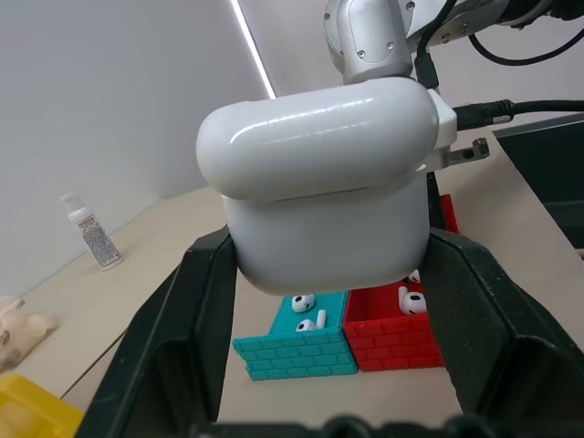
Give me the direct distance from the surface at (218, 243) to the case @ (324, 187). I need it in cm.
Answer: 2.8 centimetres
If I'm looking through this camera, how far away is the surface at (281, 106) (cm)?
Answer: 7.4 centimetres
I wonder if the surface at (254, 355) is further away from the camera than the surface at (286, 102). True or false?
Answer: true
Depth to the case @ (324, 187), please. I need it in cm.
Answer: 7.7 centimetres
Depth to the surface at (218, 243), please. I need it in cm.
Answer: 8.5 centimetres
Say how far the surface at (286, 102) is from the surface at (119, 252). I need it in cm.
Answer: 65.5 centimetres
